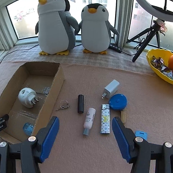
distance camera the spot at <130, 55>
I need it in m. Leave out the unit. 0.428
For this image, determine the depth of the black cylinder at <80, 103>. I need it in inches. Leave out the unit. 11.2
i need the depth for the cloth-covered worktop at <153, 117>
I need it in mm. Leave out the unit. 256
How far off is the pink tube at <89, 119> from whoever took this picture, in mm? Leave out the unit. 250
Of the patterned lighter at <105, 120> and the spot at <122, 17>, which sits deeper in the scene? spot at <122, 17>
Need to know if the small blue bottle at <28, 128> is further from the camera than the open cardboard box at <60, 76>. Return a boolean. False
